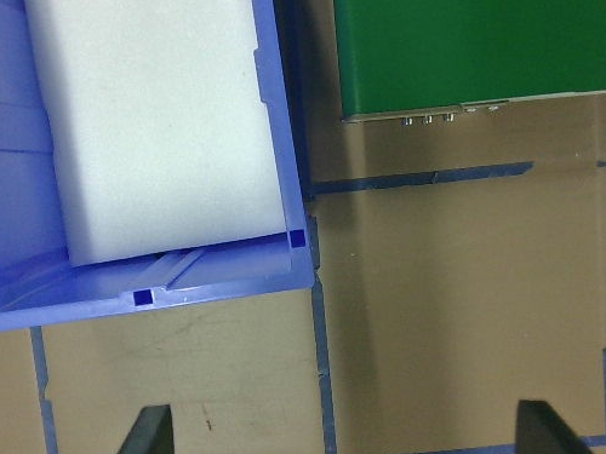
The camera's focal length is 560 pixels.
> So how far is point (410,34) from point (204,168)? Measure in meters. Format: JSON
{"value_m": 0.177}
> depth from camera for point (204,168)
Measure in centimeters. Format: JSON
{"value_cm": 42.3}
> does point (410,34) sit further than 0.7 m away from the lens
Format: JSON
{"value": false}
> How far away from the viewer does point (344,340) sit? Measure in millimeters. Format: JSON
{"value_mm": 474}
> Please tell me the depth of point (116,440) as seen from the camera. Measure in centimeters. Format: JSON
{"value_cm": 48.9}
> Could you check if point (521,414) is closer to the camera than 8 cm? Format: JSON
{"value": false}
